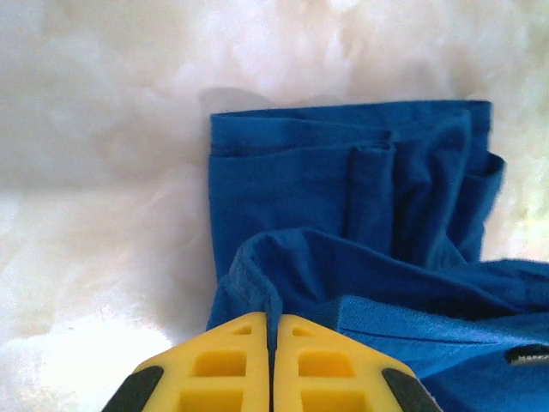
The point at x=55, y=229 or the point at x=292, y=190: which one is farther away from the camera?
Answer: the point at x=292, y=190
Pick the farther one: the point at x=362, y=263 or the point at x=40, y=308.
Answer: the point at x=362, y=263
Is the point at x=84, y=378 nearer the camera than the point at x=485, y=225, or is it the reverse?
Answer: the point at x=84, y=378
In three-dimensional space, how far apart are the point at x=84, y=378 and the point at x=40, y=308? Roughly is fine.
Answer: ~4 centimetres
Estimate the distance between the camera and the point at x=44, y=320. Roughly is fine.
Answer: ~12 centimetres
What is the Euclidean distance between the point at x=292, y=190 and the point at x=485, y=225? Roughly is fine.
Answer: ~19 centimetres
